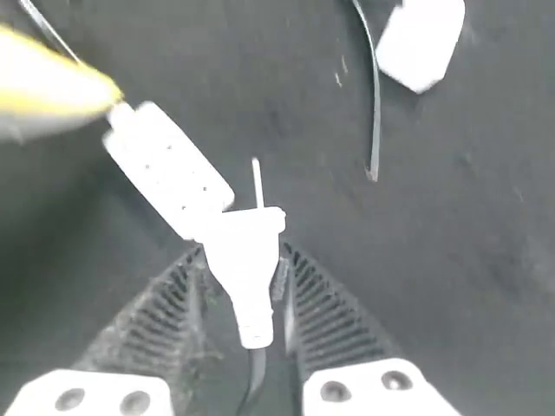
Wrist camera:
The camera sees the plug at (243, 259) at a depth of 11.6 cm.
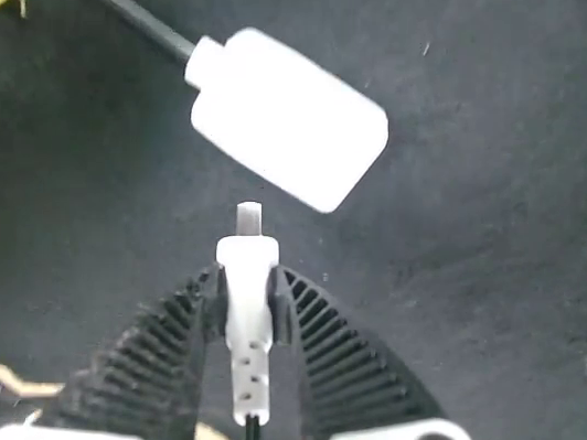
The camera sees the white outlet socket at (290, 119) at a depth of 14.0 cm.
